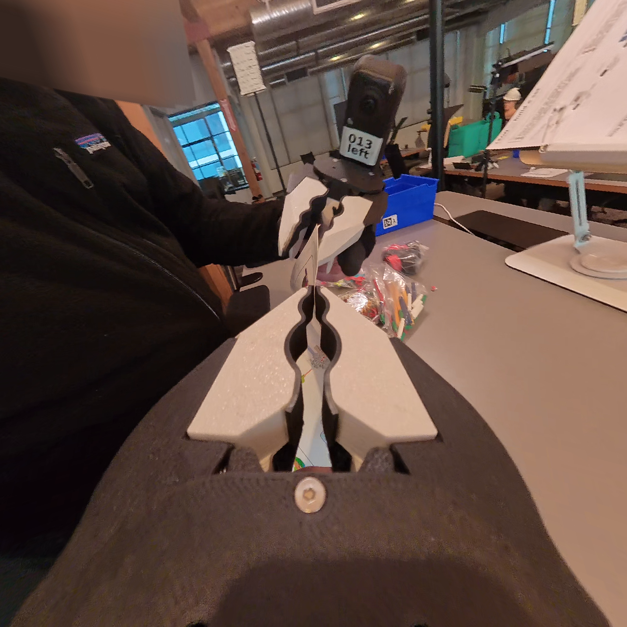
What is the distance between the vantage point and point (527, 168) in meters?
1.965

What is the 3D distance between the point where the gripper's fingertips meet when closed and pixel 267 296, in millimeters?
458

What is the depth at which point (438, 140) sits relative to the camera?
1.086 meters

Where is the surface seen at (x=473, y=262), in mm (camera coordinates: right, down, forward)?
(315, -101, 519)

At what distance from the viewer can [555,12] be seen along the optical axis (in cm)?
477.0

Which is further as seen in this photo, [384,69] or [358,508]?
[384,69]

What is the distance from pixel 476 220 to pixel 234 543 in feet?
2.656

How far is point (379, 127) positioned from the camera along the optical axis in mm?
235

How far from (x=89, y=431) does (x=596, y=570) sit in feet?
1.266

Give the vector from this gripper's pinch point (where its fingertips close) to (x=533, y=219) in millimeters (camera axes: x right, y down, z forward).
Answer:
(499, -199, 446)

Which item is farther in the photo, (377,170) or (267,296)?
(267,296)

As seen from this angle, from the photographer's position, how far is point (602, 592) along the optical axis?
0.547 feet

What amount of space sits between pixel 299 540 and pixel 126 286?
0.282 meters

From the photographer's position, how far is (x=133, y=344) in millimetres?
250

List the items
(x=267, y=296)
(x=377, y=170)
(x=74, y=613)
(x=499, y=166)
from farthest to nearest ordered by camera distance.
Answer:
(x=499, y=166)
(x=267, y=296)
(x=377, y=170)
(x=74, y=613)

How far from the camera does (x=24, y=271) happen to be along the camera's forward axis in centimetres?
19.1

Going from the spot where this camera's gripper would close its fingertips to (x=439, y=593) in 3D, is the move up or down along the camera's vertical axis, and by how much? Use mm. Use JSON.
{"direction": "down", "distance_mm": 56}

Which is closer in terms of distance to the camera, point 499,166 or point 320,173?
point 320,173

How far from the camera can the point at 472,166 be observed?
238.3 centimetres

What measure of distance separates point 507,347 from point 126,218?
479mm

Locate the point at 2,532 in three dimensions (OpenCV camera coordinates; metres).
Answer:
(-0.246, 0.174, 0.208)

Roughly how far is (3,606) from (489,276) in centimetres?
83.6

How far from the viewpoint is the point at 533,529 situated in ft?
0.160

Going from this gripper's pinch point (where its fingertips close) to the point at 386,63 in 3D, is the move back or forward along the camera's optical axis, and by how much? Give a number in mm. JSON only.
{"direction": "forward", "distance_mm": 53}

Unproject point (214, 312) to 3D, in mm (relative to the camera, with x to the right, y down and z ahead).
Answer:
(-138, -2, 368)

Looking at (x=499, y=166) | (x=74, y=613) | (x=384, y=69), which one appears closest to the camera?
(x=74, y=613)

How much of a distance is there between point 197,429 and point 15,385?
0.214 metres
